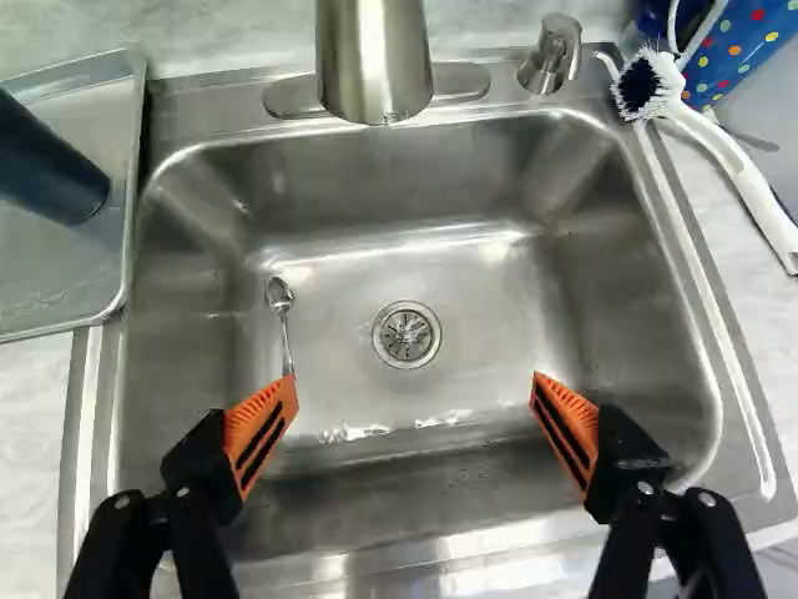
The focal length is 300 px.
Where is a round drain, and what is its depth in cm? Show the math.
Pixel: (407, 336)
Endpoints: (372, 335), (440, 335)
Size in pixels = 440 - 372 = 68 px
True size ~ 11.2 cm
Depth = focal length * true size / size in pixels = 300 * 11.2 / 68 = 49.4 cm
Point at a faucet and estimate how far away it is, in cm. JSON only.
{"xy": [373, 56], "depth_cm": 11.8}
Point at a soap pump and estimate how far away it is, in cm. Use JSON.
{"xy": [548, 64], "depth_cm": 33.2}
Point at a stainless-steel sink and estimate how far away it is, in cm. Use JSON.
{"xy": [723, 373], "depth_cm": 27.4}
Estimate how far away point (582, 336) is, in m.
0.435
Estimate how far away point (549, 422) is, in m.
0.157
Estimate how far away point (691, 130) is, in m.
0.323
